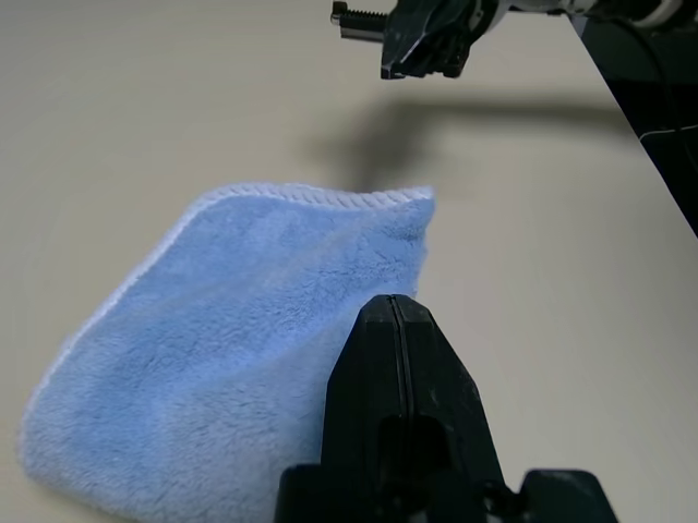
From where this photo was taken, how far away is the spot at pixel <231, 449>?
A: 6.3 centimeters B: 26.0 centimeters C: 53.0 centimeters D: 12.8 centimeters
D
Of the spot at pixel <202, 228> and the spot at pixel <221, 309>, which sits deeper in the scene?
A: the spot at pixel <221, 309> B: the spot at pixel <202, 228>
B
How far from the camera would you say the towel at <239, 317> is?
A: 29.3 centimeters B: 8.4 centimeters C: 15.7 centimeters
C
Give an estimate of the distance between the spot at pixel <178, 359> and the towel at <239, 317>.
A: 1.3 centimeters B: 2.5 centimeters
B
